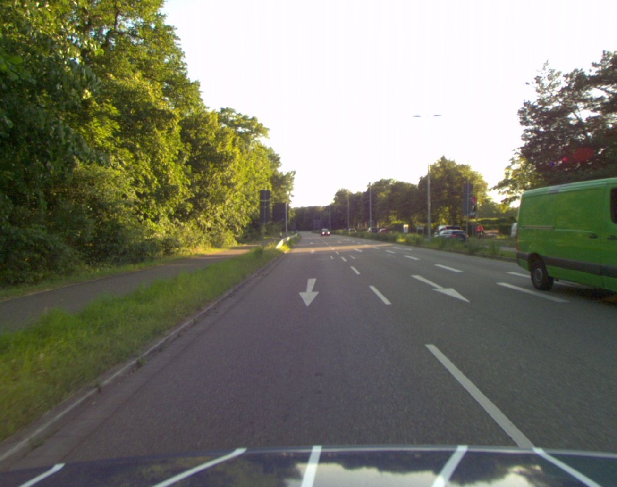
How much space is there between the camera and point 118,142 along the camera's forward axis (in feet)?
54.3

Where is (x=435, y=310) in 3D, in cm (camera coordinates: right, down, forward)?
(248, 131, 841)

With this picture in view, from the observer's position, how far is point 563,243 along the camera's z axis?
28.2 feet

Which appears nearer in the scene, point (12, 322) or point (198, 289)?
point (12, 322)

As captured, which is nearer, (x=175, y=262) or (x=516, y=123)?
(x=175, y=262)

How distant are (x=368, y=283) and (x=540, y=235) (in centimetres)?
497

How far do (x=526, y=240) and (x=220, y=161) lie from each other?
69.0ft

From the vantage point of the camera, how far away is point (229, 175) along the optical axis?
96.8 feet

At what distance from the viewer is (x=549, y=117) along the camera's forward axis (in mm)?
27697

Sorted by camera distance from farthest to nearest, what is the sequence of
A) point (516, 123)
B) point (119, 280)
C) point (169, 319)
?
point (516, 123) → point (119, 280) → point (169, 319)

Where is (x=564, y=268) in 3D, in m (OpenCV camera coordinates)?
(5.19, 0.51, 8.62)

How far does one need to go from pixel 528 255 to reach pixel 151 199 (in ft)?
50.0

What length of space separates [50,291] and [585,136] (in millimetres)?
31042

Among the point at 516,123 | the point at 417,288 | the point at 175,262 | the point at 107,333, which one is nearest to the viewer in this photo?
the point at 107,333

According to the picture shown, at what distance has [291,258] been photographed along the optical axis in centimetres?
2483

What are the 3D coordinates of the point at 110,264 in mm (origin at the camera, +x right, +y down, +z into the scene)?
(-7636, 783, 16797)

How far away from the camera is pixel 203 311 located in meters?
8.78

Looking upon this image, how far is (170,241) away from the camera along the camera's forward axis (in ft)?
74.3

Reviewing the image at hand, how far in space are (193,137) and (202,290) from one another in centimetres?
1822

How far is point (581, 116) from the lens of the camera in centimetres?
2899

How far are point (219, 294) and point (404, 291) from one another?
4672 mm

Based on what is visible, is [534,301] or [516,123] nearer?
[534,301]

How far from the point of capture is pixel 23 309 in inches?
351
